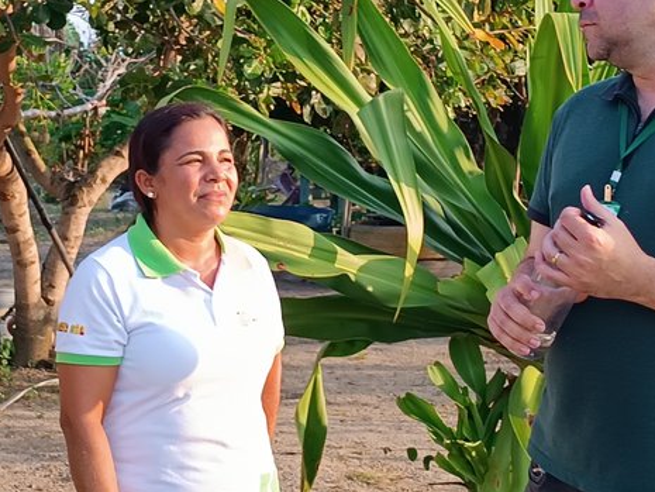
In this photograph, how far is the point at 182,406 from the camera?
82.8 inches

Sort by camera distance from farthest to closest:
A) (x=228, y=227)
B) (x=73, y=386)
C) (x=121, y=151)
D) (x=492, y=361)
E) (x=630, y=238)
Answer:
(x=492, y=361)
(x=121, y=151)
(x=228, y=227)
(x=73, y=386)
(x=630, y=238)

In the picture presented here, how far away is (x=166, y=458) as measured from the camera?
82.9 inches

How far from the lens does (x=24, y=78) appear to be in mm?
6224

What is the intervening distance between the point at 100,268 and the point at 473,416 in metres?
1.82

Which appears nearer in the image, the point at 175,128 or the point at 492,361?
the point at 175,128

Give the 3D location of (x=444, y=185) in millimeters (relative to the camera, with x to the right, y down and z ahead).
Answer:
(355, -185, 3561)

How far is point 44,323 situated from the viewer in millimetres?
6966

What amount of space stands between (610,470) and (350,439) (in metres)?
4.15

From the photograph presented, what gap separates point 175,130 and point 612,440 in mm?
974

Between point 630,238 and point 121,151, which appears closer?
point 630,238

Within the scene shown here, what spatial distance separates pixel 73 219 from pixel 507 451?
4.15m

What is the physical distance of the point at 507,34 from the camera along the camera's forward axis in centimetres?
509

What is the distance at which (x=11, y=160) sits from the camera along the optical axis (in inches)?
245

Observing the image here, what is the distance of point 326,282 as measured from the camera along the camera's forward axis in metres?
3.32

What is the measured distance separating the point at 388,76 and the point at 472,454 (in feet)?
3.86

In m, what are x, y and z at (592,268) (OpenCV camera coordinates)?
(0.36, 0.03, 1.61)

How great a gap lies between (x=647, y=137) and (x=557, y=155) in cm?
23

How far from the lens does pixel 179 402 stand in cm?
210

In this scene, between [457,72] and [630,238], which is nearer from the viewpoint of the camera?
[630,238]

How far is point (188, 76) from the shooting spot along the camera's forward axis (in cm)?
502

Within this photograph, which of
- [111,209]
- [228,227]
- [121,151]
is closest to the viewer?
[228,227]

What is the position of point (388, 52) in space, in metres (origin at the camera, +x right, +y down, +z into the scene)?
(0.18, -0.59, 3.55)
